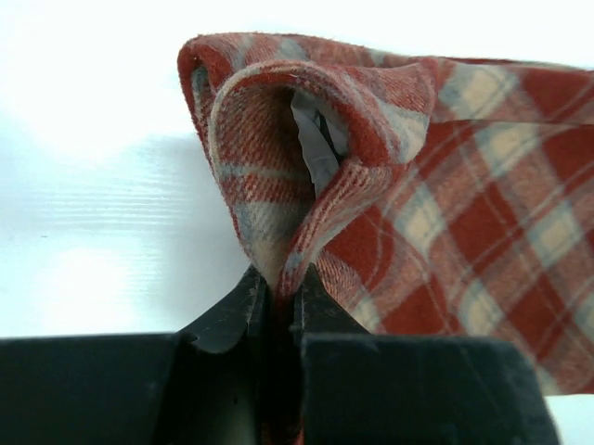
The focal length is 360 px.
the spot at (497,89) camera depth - 23cm
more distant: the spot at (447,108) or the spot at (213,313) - the spot at (447,108)
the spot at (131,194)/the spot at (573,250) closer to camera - the spot at (131,194)
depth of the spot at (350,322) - 8cm
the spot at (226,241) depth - 23cm
